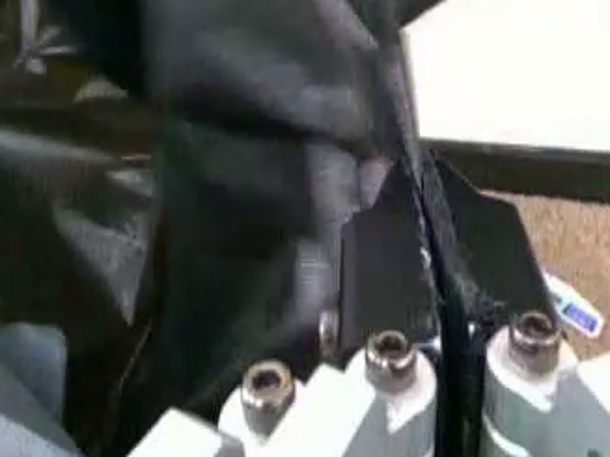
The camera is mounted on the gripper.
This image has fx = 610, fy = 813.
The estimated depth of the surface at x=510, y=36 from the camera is 51 cm.
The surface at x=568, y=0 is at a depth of 47 cm.
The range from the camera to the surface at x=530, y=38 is 50 cm.
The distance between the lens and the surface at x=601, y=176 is 57 cm.
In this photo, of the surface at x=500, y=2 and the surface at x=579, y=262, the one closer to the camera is the surface at x=500, y=2.
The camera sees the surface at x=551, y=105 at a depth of 54 cm.
